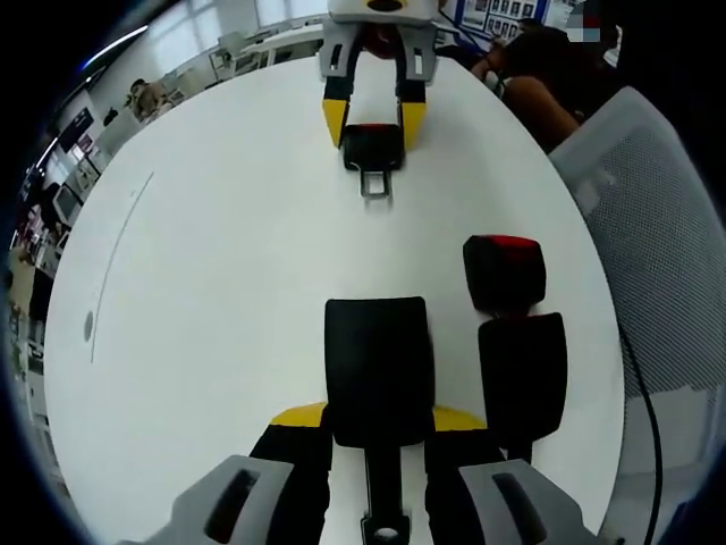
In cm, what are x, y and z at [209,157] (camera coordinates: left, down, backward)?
(21.2, -17.3, -22.0)

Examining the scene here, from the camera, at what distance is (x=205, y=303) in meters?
0.150

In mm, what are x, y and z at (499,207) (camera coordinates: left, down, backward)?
(-107, -71, -175)

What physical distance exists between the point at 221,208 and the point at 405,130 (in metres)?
0.182

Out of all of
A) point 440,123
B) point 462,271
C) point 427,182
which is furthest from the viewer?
point 440,123

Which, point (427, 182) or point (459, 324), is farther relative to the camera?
point (427, 182)

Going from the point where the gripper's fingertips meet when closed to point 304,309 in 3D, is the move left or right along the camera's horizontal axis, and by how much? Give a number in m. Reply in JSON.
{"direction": "left", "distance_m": 0.047}

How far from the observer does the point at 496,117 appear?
0.237 m

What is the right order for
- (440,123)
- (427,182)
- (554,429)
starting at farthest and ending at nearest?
(440,123), (427,182), (554,429)

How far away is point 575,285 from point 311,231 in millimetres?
220

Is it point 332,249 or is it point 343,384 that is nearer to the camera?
point 343,384

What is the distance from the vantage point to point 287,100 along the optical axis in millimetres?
262

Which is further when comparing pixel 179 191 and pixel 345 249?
pixel 179 191

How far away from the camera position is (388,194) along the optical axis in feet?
0.578

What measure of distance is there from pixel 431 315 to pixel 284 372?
9.8cm

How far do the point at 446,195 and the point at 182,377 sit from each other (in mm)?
254

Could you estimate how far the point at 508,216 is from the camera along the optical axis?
172mm

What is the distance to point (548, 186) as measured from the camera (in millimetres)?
188

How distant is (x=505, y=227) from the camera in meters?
0.168

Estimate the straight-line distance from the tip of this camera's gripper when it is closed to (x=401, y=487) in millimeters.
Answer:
53

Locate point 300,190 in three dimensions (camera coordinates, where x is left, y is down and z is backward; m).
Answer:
(0.062, -0.085, -0.184)

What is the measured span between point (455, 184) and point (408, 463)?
211 mm

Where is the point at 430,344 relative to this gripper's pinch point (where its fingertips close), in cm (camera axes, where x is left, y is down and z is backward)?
(-3.1, -2.7, -2.3)

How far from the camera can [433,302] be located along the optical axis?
0.483 feet

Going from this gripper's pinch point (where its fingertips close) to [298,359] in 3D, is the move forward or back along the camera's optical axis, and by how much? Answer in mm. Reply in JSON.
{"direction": "forward", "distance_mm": 21}

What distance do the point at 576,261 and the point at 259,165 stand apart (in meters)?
0.319

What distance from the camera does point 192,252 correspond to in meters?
0.167
